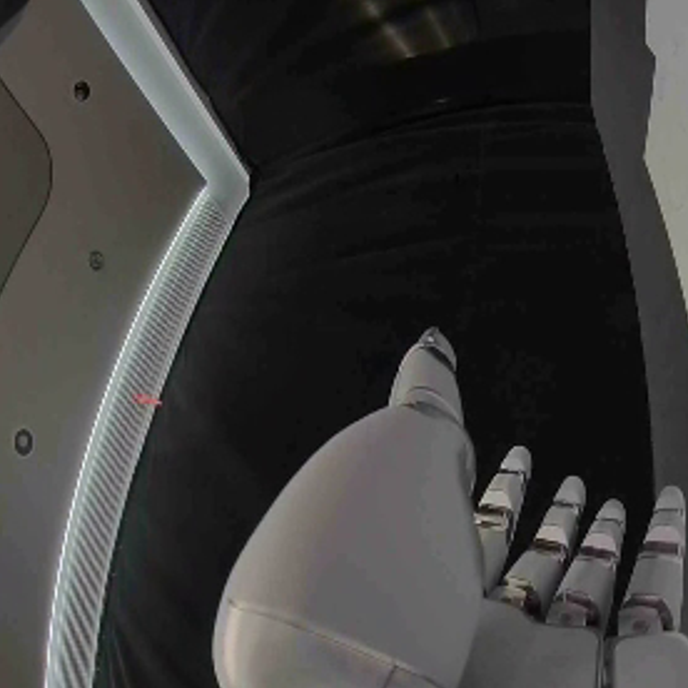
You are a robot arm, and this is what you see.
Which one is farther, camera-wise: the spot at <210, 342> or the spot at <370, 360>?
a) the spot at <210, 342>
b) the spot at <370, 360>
a

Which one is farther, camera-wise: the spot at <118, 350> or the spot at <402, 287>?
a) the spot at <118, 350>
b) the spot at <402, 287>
a

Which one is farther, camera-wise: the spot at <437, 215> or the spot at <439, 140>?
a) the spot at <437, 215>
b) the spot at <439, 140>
b

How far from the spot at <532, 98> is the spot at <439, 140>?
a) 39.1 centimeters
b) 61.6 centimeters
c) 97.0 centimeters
a

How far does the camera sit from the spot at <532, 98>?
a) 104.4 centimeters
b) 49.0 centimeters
a

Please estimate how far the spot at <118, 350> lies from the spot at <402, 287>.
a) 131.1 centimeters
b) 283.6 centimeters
a

